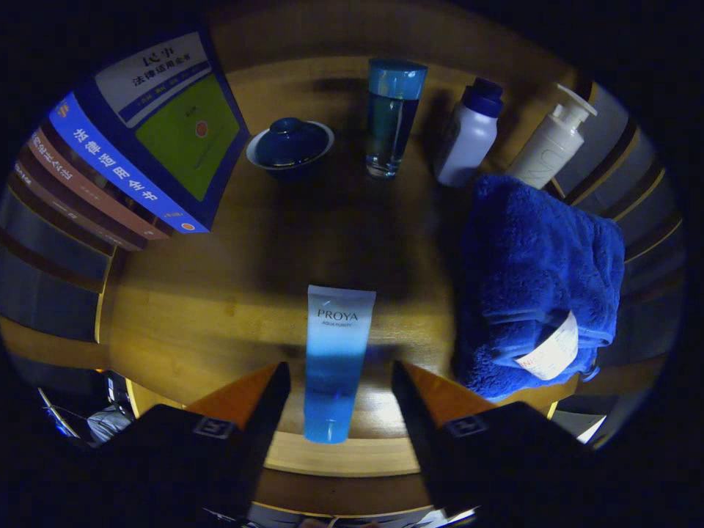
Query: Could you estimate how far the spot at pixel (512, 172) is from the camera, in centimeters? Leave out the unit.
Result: 18.9
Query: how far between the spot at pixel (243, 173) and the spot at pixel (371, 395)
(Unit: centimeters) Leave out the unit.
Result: 26.5
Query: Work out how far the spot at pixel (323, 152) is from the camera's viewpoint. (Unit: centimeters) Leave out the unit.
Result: 18.2
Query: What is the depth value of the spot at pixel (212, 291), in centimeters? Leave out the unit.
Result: 17.5
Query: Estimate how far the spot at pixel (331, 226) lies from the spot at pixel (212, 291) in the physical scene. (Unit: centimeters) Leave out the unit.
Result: 11.8
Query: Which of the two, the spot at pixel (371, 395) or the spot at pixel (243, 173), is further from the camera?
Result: spot at pixel (243, 173)
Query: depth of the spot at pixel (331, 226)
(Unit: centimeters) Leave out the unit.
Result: 19.6
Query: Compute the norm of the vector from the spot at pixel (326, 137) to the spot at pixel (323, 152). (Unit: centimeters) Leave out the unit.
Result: 2.0
